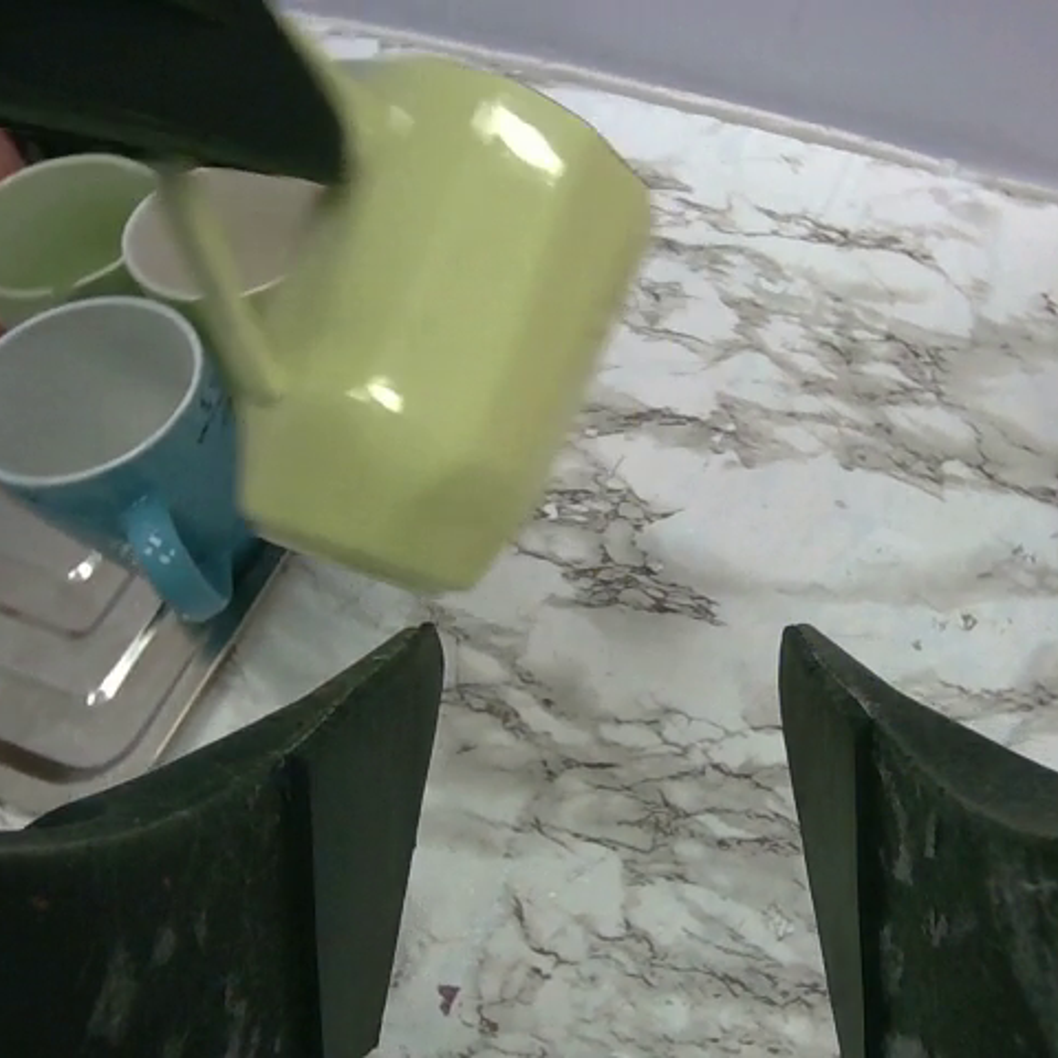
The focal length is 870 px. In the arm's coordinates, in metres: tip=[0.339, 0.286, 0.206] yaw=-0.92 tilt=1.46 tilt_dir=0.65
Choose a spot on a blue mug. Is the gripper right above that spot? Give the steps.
Blue mug: pixel (91, 413)
Where the gripper would land: (637, 890)
Error right in the picture ≈ -0.209 m
Error up in the picture ≈ 0.161 m
Picture right, in the arm's axes = (cos(yaw), sin(yaw)) = (cos(-0.92), sin(-0.92)) = (0.606, -0.796)
Picture up, in the arm's axes = (-sin(yaw), cos(yaw)) = (0.796, 0.606)
Move = error right × picture right + error up × picture up = -0.209 × (0.606, -0.796) + 0.161 × (0.796, 0.606) = (0.002, 0.264) m
Goal = tip + move = (0.339, 0.286) + (0.002, 0.264) = (0.341, 0.550) m
Distance to move = √(0.002² + 0.264²) = 0.264 m
Lined up (within 0.02 m)? 0.264 ≥ 0.02, so no
